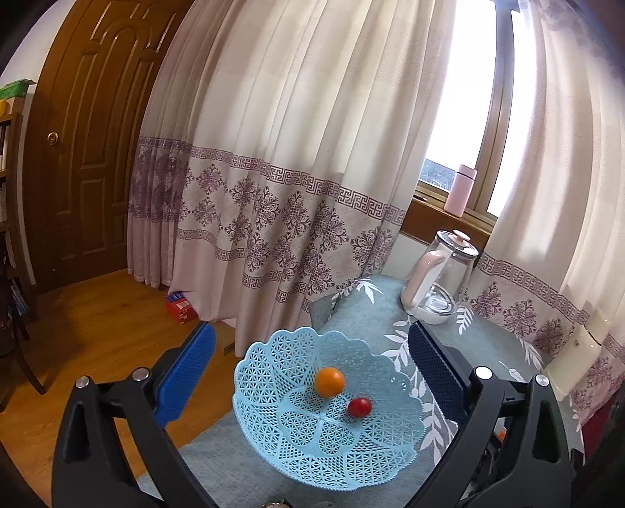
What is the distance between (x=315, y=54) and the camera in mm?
583

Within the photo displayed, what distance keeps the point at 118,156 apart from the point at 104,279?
0.818m

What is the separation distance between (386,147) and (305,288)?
53.9cm

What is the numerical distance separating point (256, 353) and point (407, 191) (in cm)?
61.2

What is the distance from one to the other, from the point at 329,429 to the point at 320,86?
2.768 ft

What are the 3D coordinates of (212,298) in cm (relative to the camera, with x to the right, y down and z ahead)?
(-48.6, 21.1, 112.4)

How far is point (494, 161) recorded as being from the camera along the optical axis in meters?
0.616

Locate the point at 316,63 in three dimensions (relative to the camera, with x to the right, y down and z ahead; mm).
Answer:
(21, -623, 598)

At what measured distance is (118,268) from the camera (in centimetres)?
131.1

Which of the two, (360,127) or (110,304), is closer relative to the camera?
(360,127)

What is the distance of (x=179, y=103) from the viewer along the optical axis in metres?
0.923

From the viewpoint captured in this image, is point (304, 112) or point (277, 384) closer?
point (277, 384)

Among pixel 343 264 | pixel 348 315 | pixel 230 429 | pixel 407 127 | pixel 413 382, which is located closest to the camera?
pixel 230 429

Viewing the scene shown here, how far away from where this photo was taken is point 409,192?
0.653m

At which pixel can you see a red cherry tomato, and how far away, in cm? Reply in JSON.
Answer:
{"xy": [359, 406], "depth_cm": 24.4}

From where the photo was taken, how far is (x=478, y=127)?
2.036 ft

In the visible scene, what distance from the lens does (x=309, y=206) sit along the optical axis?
74.3cm

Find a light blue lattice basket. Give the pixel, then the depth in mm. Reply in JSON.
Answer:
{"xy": [272, 425], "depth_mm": 209}

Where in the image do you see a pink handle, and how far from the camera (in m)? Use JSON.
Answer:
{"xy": [426, 265], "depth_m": 0.423}

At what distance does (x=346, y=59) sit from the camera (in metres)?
0.585
